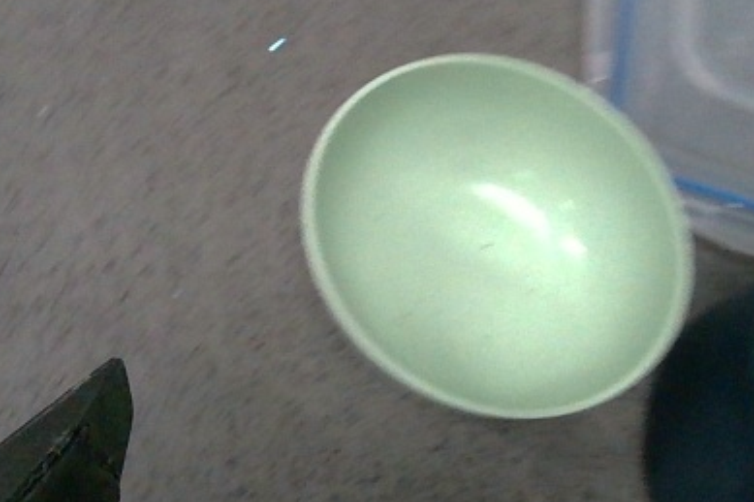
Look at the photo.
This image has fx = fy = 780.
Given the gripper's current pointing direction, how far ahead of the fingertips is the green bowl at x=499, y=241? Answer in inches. 7.7 in
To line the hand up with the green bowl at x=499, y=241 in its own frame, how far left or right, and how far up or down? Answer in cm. right by 4.4 cm and down by 10.3 cm
